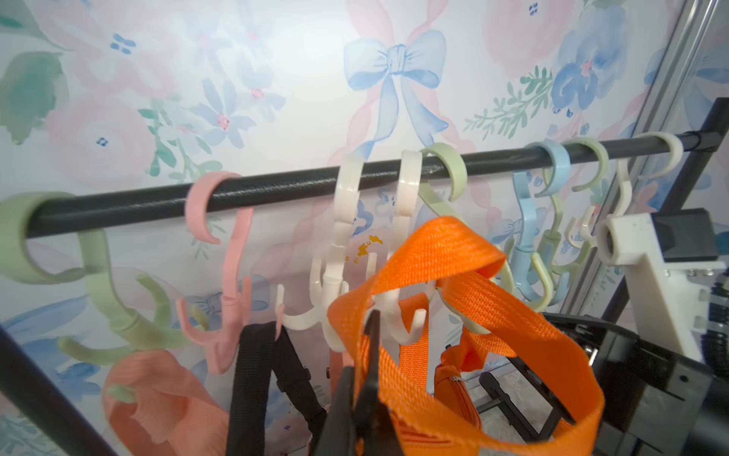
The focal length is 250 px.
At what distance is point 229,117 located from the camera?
0.943 feet

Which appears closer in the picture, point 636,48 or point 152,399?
point 152,399

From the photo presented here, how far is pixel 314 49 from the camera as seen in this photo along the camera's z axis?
29.0 centimetres

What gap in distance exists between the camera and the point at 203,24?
0.823 ft

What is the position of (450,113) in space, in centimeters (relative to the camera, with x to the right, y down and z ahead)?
(13.5, -16.4, 37.6)

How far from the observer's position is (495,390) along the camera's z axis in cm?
60.7

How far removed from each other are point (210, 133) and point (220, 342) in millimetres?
222

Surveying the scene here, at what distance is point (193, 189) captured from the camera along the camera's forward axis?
0.419 feet

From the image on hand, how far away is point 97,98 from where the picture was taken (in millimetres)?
244

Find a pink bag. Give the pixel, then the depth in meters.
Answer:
(158, 395), 0.171 meters

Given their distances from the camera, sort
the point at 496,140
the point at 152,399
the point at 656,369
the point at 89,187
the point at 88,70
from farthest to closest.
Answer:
the point at 496,140 > the point at 89,187 > the point at 88,70 > the point at 152,399 > the point at 656,369

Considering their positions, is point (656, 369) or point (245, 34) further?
point (245, 34)

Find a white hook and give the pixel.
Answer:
[339, 292]

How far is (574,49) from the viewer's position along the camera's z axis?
1.300 feet

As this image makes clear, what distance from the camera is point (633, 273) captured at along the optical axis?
0.17 meters

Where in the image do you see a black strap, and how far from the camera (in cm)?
(253,375), 17.0 cm

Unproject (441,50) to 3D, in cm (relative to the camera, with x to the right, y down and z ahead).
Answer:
(10.9, -22.5, 33.6)

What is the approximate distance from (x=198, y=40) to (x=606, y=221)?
381 millimetres

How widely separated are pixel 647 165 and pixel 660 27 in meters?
0.22

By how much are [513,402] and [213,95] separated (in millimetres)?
799
